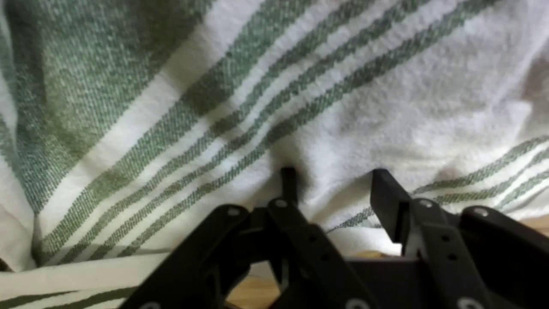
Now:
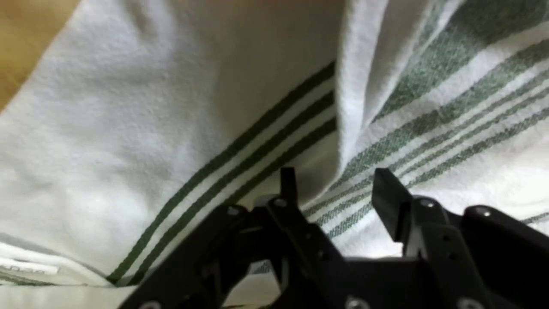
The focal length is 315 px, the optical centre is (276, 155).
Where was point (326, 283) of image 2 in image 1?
on the gripper
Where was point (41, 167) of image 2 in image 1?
[131, 138]
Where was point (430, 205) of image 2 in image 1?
on the gripper
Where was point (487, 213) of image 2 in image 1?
on the gripper
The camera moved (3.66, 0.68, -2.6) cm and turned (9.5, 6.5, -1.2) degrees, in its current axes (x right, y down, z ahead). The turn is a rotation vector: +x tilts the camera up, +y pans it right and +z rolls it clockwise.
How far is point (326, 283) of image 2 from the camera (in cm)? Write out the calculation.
Same point in image 1: it moves with the camera, so can't triangulate
Depth ~ 7.5 cm
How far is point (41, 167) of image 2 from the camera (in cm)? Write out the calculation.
Same point in image 1: (131, 138)
Lens distortion: small
Without the rotation = (131, 138) rotated by (-9.5, -6.5, 1.2) degrees = (84, 187)
Disparity in x = 84 - 41 = 43 px
Pixels from centre = 84 - 276 = -192 px
Depth = (focal length * move right - pixels from centre * move ahead) / disparity = (315 * 3.66 - (-192) * (-2.6)) / 43 = (1152.9 - 499.2) / 43 = 653.7 / 43 = 15.2 cm
